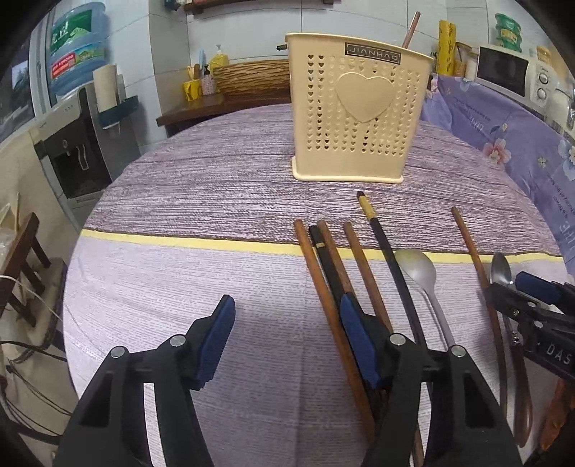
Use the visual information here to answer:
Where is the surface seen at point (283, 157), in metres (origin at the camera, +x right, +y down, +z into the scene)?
(-0.006, -0.110, 0.274)

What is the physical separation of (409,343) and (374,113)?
193mm

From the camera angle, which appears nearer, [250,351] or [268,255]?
[250,351]

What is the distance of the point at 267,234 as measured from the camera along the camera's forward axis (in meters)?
0.177

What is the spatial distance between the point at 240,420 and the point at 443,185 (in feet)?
1.044

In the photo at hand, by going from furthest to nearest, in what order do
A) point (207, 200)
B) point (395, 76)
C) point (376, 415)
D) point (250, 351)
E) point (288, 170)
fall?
point (288, 170) > point (207, 200) > point (395, 76) > point (250, 351) > point (376, 415)

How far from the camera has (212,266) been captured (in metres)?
0.155

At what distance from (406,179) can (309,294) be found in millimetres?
201

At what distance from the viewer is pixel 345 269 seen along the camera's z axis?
146 mm

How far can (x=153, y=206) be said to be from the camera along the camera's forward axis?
0.211 m

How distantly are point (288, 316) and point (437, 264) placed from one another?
0.413ft

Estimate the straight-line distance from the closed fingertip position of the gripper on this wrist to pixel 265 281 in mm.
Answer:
23

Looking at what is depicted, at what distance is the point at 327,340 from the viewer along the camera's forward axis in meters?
0.117

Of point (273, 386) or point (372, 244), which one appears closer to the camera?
point (273, 386)

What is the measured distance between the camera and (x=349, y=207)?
0.652 feet

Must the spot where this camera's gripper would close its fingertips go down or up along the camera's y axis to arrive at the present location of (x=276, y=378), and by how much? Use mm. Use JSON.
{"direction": "down", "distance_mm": 38}

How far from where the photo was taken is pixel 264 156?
0.908 ft

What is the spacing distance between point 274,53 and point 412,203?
1.114m

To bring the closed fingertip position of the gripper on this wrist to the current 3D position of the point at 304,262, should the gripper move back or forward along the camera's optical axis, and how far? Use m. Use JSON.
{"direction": "forward", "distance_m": 0.025}

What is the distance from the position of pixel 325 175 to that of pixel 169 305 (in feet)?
0.638

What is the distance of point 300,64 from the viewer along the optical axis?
141mm

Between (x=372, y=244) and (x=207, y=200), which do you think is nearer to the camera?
(x=372, y=244)

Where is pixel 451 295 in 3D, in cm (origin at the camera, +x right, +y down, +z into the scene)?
(12.2, 4.1, 12.9)

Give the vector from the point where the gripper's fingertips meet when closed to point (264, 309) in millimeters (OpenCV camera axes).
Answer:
(-15, 7, 1)

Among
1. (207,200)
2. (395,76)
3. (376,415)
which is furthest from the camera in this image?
(207,200)

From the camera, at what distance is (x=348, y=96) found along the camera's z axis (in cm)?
16.0

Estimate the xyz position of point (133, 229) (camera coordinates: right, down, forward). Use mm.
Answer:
(-159, -12, 187)
